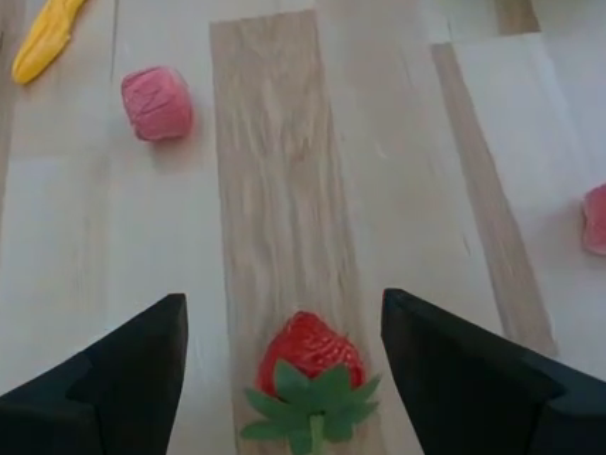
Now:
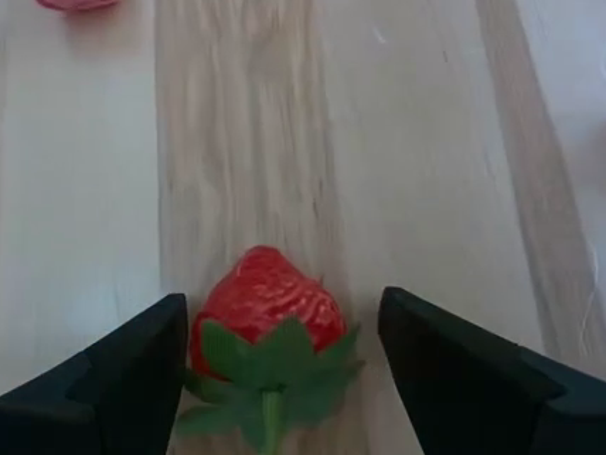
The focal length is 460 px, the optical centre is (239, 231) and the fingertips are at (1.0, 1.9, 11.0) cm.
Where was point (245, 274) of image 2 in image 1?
[294, 331]
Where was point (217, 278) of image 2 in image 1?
[269, 335]
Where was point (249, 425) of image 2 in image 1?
[297, 439]
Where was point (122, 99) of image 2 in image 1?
[195, 204]
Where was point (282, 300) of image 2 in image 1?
[321, 350]
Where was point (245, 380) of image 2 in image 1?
[296, 405]
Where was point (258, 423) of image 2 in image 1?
[306, 437]
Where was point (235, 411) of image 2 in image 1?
[287, 427]
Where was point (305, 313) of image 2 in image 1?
[337, 359]
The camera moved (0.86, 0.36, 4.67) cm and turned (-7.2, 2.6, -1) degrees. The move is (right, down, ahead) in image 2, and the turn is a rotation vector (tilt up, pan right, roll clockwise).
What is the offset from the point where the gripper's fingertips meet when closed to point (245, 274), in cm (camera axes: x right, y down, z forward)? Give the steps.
In image 1: (294, 331)
Lens distortion: small
Corrected for the turn = (294, 331) rotated by (7.2, -2.6, 1) degrees = (271, 272)
Disparity in x = 271 − 245 = 26 px
Pixels from centre = 271 − 239 = 32 px
Depth = (focal length × move right − pixels from centre × move ahead) ÷ disparity = (460 × 0.86 − 32 × 4.67) ÷ 26 = (395.6 − 149.44) ÷ 26 = 246.16 ÷ 26 = 9.5 cm
Right of the camera = (x − centre x) × depth ÷ focal length = (245 − 239) × 9.5 ÷ 460 = 0.1 cm
Down from the camera = (y − centre y) × depth ÷ focal length = (274 − 231) × 9.5 ÷ 460 = 0.9 cm
Offset = (right, down, depth) − fingertips = (0.1, 0.9, 9.5) − (1.0, 1.9, 11.0) = (-0.9, -1.0, -1.5) cm
If I closed now, would that point be between the fingertips? maybe
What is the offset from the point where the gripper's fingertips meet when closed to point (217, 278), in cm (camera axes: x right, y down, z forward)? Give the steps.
In image 1: (269, 335)
Lens distortion: small
Corrected for the turn = (269, 335) rotated by (7.2, -2.6, 1) degrees = (246, 276)
Disparity in x = 246 − 217 = 29 px
Pixels from centre = 246 − 239 = 7 px
Depth = (focal length × move right − pixels from centre × move ahead) ÷ disparity = (460 × 0.86 − 7 × 4.67) ÷ 29 = (395.6 − 32.69) ÷ 29 = 362.91 ÷ 29 = 12.5 cm
Right of the camera = (x − centre x) × depth ÷ focal length = (217 − 239) × 12.5 ÷ 460 = -0.6 cm
Down from the camera = (y − centre y) × depth ÷ focal length = (278 − 231) × 12.5 ÷ 460 = 1.3 cm
Offset = (right, down, depth) − fingertips = (-0.6, 1.3, 12.5) − (1.0, 1.9, 11.0) = (-1.6, -0.6, 1.5) cm
If I closed now, would that point be between the fingertips? no
